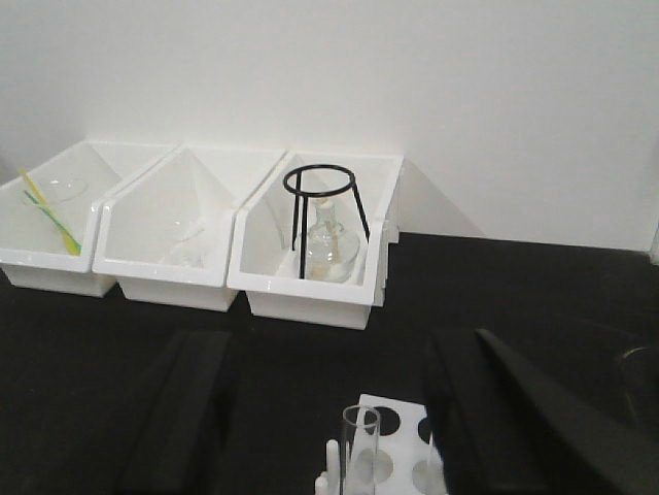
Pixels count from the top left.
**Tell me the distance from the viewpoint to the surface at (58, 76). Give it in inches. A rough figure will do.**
It's roughly 28 inches from the lens.

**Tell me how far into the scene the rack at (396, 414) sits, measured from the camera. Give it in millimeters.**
Approximately 322 millimeters.

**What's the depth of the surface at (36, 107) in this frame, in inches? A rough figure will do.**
Its depth is about 30 inches.

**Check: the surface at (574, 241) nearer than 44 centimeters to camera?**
Nope

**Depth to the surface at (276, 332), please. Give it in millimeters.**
537 millimeters.

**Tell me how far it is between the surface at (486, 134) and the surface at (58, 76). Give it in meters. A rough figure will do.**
Around 0.58 meters, point to point.

